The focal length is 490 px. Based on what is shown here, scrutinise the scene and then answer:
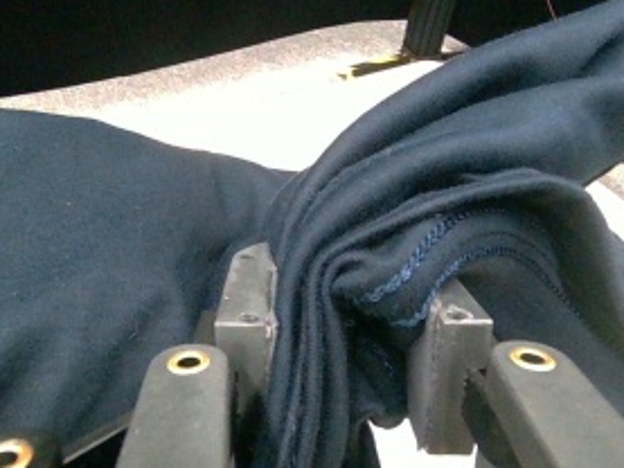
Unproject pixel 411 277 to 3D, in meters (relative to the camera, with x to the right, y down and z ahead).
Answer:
(0.016, 0.007, 0.082)

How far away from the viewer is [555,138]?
87mm

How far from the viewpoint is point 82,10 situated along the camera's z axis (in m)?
1.067

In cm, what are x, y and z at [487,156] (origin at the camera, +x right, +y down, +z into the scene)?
(3.0, -1.3, 8.5)

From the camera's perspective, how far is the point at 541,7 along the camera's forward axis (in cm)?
141.5

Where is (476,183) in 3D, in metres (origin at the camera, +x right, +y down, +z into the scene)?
(0.028, -0.009, 0.084)

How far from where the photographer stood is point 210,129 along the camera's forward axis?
0.401m

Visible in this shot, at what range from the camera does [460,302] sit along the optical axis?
0.080 meters

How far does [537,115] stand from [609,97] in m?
0.015

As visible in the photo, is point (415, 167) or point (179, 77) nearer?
point (415, 167)

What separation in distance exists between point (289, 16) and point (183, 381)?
1456mm

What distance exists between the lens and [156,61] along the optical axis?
4.100 feet

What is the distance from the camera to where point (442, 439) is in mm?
81

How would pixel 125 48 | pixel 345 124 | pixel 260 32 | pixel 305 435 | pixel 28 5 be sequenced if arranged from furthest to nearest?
pixel 260 32 → pixel 125 48 → pixel 28 5 → pixel 345 124 → pixel 305 435

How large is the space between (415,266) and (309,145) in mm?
326

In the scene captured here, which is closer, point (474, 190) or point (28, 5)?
point (474, 190)

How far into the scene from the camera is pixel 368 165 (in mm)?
88

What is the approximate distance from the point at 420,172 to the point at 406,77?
0.421 meters

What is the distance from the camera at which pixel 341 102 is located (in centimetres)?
44.1

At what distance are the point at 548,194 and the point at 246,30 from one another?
138.1 cm

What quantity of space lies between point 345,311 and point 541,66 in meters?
0.057

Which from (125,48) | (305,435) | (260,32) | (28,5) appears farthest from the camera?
(260,32)

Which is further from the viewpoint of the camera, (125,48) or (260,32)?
(260,32)
